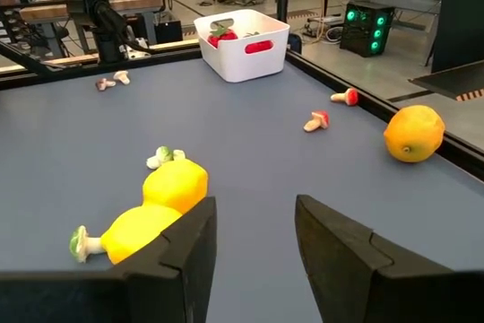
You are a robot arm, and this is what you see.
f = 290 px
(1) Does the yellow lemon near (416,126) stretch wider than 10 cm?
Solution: no
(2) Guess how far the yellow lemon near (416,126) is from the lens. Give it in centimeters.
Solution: 30.3 cm
